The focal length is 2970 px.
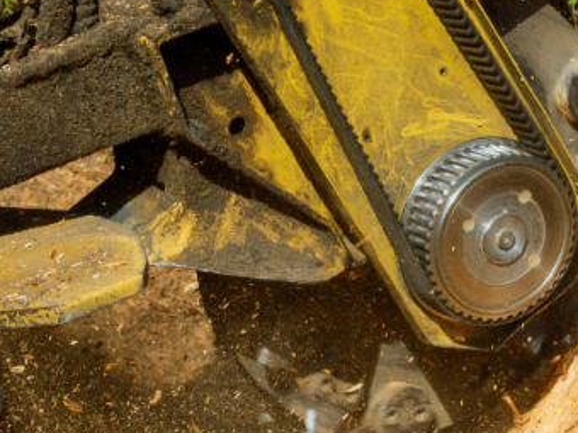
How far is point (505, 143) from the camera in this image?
302 inches

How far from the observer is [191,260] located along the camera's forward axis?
7566 mm

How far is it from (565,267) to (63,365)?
2.09 m

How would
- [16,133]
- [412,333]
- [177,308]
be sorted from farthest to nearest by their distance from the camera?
[177,308], [412,333], [16,133]

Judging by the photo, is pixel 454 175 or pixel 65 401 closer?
pixel 454 175

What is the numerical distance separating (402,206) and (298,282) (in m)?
0.37

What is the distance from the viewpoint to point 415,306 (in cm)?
772

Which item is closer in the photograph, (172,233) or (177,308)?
(172,233)

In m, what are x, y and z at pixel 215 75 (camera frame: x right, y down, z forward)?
(-0.18, -0.35, 7.35)

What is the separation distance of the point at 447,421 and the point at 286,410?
481mm

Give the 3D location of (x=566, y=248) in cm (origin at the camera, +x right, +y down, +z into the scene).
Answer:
(74, 9, 793)

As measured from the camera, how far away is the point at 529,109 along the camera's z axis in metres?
7.84

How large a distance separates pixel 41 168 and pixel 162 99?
35 cm

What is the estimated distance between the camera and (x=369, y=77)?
736 centimetres

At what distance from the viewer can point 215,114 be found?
24.1 ft

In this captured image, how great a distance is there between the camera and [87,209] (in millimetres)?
7798

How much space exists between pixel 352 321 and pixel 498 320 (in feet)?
2.29

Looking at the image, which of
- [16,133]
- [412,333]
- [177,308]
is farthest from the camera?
[177,308]

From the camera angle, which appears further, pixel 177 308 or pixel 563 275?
pixel 177 308

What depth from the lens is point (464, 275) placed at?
24.8 ft

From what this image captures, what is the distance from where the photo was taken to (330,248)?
7.70m

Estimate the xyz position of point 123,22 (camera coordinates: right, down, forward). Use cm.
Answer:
(-39, -46, 706)

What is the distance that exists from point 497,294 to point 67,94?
4.52ft
